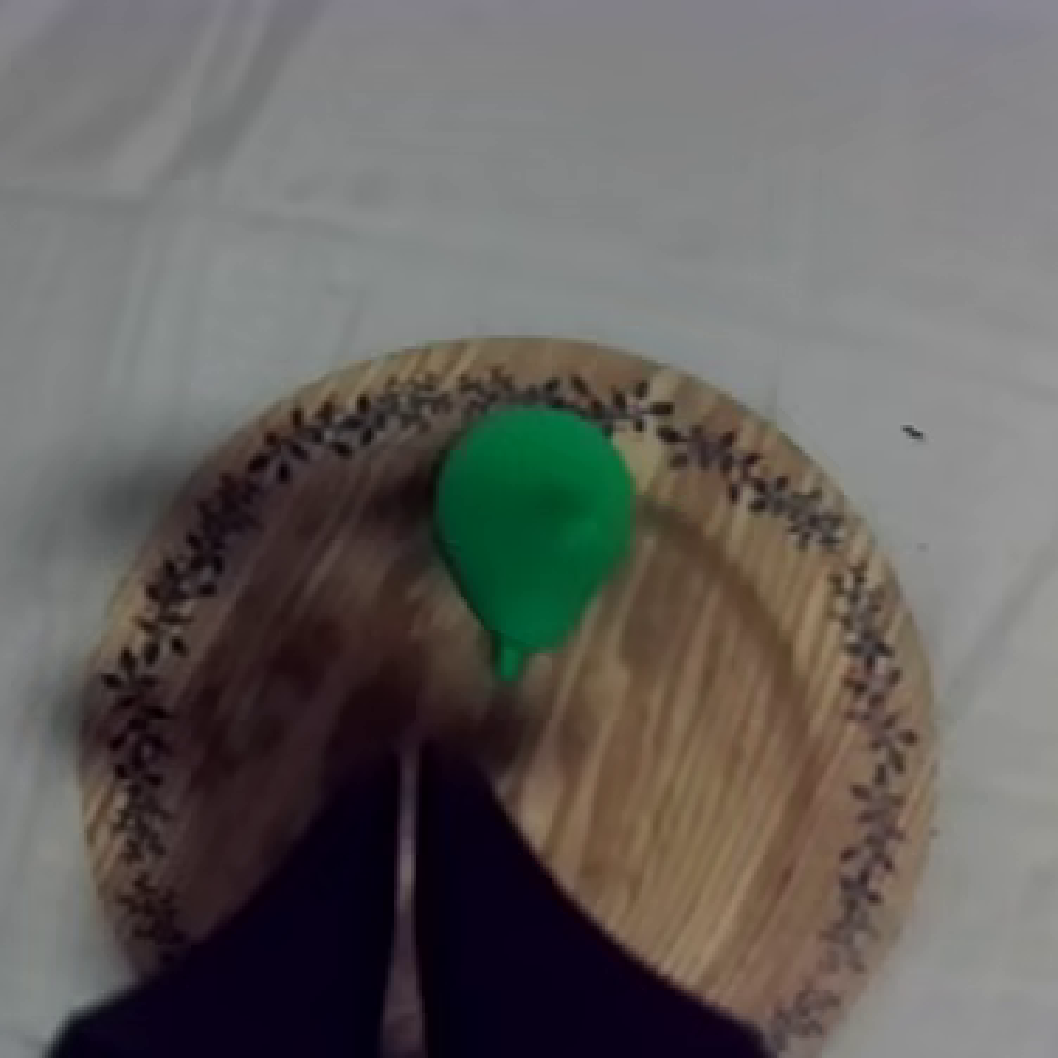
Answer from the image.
Question: To push the board located at (741, 735) off the farther of the photo's left and right edges, which side of it do I poke, right or left?
Answer: right

Question: Sorting detections by x ascending, would the board located at (741, 735) come after or before an object sitting exactly at the image centre?
Answer: after

